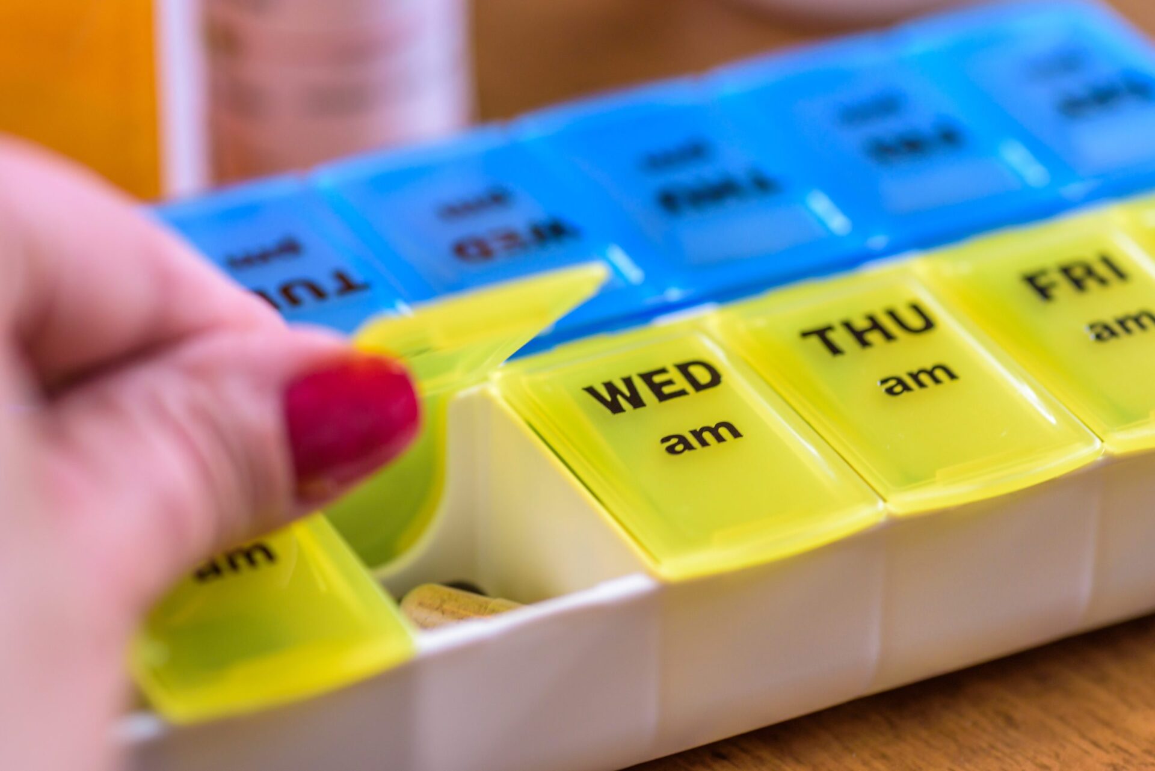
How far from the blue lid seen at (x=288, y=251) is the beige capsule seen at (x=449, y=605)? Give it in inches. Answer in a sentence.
The direct distance between the beige capsule seen at (x=449, y=605) and the blue lid seen at (x=288, y=251) works out to 2.0in.

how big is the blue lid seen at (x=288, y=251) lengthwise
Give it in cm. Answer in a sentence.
Judging from the image, the blue lid seen at (x=288, y=251) is about 2.8cm long.

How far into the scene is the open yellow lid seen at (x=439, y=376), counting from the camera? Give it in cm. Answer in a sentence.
The range from the camera to the open yellow lid seen at (x=439, y=376) is 23.5cm.

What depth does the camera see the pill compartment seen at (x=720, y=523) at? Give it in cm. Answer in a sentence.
The depth of the pill compartment seen at (x=720, y=523) is 22.0cm.

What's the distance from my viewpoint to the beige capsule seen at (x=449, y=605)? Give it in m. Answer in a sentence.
From where the picture was taken, the beige capsule seen at (x=449, y=605) is about 0.235m away.

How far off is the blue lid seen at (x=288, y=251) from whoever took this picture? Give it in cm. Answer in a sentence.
From the viewpoint of this photo, the blue lid seen at (x=288, y=251) is 26.2cm away.

